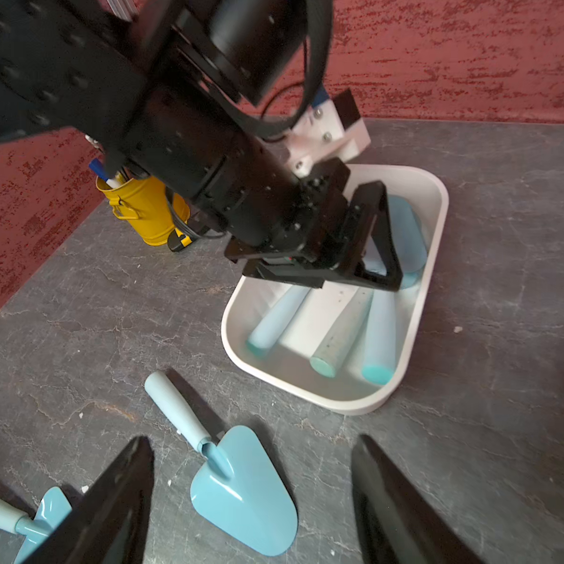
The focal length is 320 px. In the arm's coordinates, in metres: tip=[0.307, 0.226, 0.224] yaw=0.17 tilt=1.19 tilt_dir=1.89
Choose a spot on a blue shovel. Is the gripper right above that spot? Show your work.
Blue shovel: pixel (239, 494)
Where the gripper would land: (346, 522)
Gap right in the image ≈ -0.080 m
Gap up in the image ≈ 0.017 m
Image right, in the arm's axes = (cos(yaw), sin(yaw)) = (cos(0.17), sin(0.17)) = (0.986, 0.169)
Image up, in the arm's axes = (-sin(yaw), cos(yaw)) = (-0.169, 0.986)
Move = gap right * image right + gap up * image up = -0.080 * (0.986, 0.169) + 0.017 * (-0.169, 0.986) = (-0.082, 0.003) m
Goal = tip + move = (0.307, 0.226) + (-0.082, 0.003) = (0.225, 0.229) m
Length of the move = sqrt((-0.082)^2 + 0.003^2) = 0.082 m
Lined up (within 0.02 m)? 0.082 >= 0.02, so no
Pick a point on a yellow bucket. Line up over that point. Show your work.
Yellow bucket: pixel (137, 200)
Where the gripper would land: (346, 522)
Gap right in the image ≈ -0.210 m
Gap up in the image ≈ 0.339 m
Image right, in the arm's axes = (cos(yaw), sin(yaw)) = (cos(0.17), sin(0.17)) = (0.986, 0.169)
Image up, in the arm's axes = (-sin(yaw), cos(yaw)) = (-0.169, 0.986)
Move = gap right * image right + gap up * image up = -0.210 * (0.986, 0.169) + 0.339 * (-0.169, 0.986) = (-0.264, 0.299) m
Goal = tip + move = (0.307, 0.226) + (-0.264, 0.299) = (0.043, 0.525) m
Length of the move = sqrt((-0.264)^2 + 0.299^2) = 0.399 m
Lined up to begin with (within 0.02 m)? 0.399 >= 0.02, so no
